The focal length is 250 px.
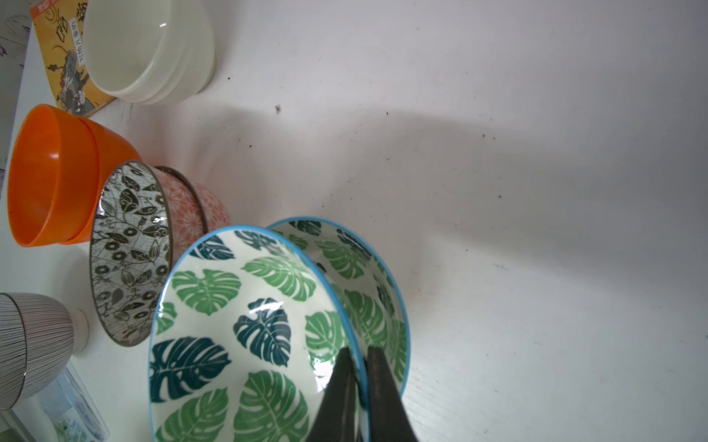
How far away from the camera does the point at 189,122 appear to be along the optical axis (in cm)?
25.7

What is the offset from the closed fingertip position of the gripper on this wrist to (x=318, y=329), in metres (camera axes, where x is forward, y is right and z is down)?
(0.041, -0.021, 0.005)

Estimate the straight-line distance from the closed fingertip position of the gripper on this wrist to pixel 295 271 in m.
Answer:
0.06

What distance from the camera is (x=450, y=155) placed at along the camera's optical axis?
167 mm

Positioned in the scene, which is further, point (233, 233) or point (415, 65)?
point (415, 65)

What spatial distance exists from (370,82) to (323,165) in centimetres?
6.8

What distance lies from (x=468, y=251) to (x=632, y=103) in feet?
0.38

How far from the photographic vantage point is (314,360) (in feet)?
0.45

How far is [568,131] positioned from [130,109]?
42.7cm

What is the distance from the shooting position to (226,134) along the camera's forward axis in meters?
0.24

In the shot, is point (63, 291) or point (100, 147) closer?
point (100, 147)

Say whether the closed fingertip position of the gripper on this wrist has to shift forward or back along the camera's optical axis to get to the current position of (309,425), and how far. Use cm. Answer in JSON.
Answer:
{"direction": "forward", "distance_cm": 3.4}

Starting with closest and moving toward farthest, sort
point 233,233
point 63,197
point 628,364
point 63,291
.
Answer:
1. point 233,233
2. point 628,364
3. point 63,197
4. point 63,291

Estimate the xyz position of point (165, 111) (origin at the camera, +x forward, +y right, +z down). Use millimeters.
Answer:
(272, -210, -111)

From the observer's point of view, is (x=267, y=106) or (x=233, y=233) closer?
(x=233, y=233)

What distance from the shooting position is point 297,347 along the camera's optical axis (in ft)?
0.46

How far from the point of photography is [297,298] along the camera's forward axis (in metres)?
0.14

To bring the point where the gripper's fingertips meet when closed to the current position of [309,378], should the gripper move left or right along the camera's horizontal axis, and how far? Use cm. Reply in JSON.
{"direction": "left", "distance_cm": 2.6}

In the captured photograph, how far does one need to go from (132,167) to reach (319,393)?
0.19m

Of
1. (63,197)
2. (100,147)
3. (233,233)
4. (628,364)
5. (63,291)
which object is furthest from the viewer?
(63,291)

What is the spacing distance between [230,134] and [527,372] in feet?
0.94

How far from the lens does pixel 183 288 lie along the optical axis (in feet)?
0.41

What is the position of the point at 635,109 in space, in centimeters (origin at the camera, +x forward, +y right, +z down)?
(13.6, 15.3, -5.6)

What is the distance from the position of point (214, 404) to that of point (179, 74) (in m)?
0.23

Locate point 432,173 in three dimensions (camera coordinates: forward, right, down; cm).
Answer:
(17.1, 5.2, -3.0)

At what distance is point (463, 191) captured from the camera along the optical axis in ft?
0.54

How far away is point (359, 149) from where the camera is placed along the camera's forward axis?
7.46 inches
